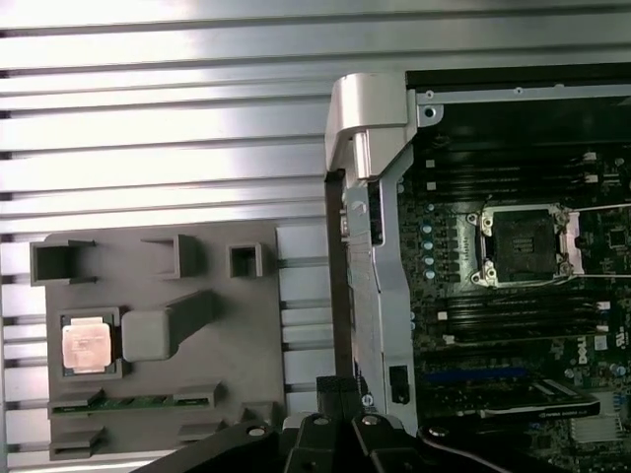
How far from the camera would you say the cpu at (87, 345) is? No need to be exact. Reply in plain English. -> The range from the camera to the cpu at (87, 345) is 14 inches.
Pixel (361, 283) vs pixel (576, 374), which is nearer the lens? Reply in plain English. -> Measured from the camera, the closer of pixel (361, 283) and pixel (576, 374) is pixel (361, 283).
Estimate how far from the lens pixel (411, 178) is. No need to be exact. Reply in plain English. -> The distance from the camera to pixel (411, 178) is 14 inches.
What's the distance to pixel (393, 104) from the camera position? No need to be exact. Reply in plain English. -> From the viewpoint of this photo, pixel (393, 104) is 8 inches away.
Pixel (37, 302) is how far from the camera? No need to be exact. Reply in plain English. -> From the viewpoint of this photo, pixel (37, 302) is 15 inches away.
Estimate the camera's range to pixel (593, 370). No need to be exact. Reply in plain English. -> Pixel (593, 370) has a depth from the camera of 14 inches.
